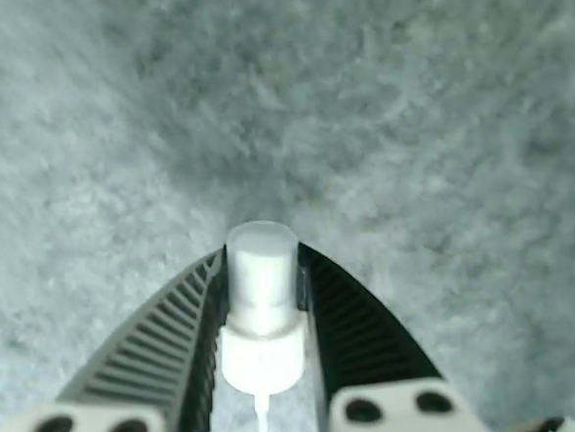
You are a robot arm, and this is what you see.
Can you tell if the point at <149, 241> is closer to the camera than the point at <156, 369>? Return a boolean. False
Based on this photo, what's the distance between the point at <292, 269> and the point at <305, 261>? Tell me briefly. Best guess: 0.4 cm.
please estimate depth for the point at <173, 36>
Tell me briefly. Maybe 11.0 cm.
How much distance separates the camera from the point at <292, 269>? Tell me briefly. 12.5 cm, roughly.
